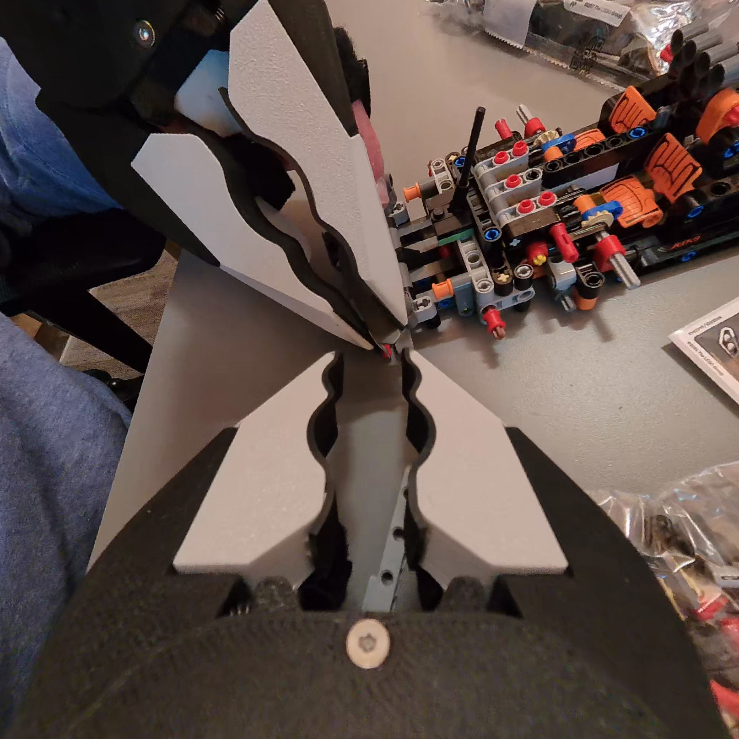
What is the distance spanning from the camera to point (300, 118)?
117 millimetres

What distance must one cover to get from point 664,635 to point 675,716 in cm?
1.0

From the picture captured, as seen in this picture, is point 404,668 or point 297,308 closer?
point 404,668

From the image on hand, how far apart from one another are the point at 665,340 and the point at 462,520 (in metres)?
0.13

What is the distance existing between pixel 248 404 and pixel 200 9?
0.503ft

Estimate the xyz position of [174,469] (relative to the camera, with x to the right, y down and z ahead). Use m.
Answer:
(-0.107, 0.056, 0.200)

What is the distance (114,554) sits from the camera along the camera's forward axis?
0.205 feet

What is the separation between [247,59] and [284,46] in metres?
0.01

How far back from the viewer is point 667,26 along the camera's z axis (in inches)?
7.57

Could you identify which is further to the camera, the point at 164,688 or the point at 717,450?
the point at 717,450

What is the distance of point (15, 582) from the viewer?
0.17 m

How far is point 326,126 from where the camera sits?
11.7 centimetres

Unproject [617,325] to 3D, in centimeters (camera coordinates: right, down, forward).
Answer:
(10.4, -1.8, 15.5)

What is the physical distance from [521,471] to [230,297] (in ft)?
0.71

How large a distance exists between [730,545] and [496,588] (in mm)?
106

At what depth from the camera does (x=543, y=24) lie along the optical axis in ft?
0.75

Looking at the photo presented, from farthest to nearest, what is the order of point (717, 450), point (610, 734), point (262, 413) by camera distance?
point (717, 450)
point (262, 413)
point (610, 734)

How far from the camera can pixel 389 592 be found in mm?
132

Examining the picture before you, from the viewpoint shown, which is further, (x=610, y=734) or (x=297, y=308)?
(x=297, y=308)

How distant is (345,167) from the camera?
12.0cm

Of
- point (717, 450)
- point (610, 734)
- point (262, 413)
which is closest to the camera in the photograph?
point (610, 734)

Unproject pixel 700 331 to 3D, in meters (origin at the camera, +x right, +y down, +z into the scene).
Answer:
(0.125, -0.014, 0.139)

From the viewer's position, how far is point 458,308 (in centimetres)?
17.0
